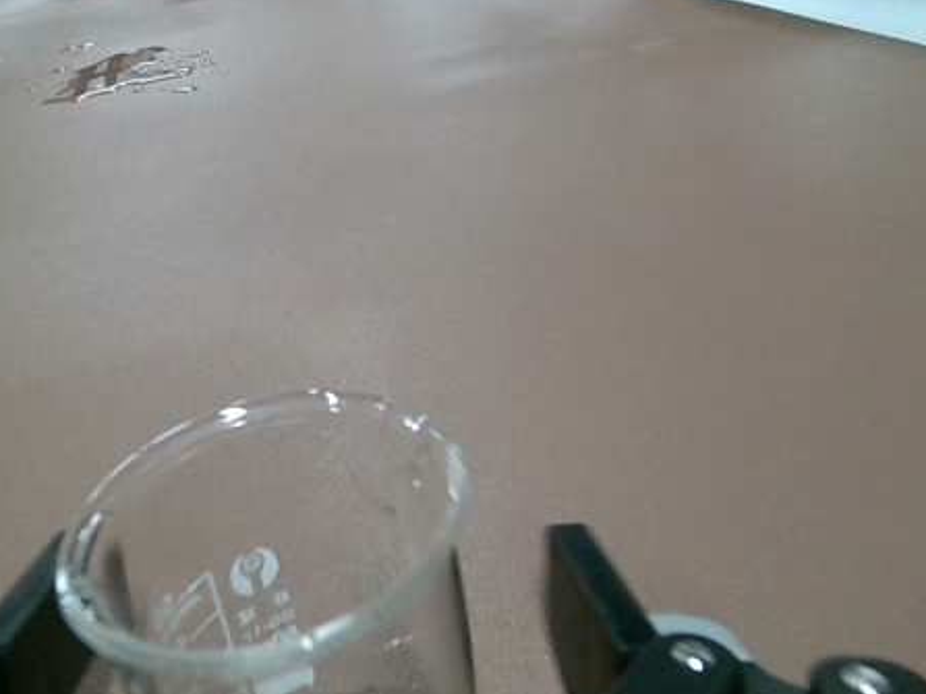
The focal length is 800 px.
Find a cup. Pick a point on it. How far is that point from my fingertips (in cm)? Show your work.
Where the fingertips would meet: pixel (331, 539), depth ≈ 16.4 cm
Cup: pixel (262, 574), depth ≈ 15.5 cm
Forward = object depth − fingertip depth = 15.5 − 16.4 = -0.9 cm
Right of the fingertips ≈ -1.3 cm
Down from the fingertips ≈ 0.4 cm
Total distance = √(forward² + right² + down²) = √((-0.9)² + (-1.3)² + 0.4²) = 1.6 cm
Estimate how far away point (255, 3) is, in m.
0.827
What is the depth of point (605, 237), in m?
0.275
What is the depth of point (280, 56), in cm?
59.5
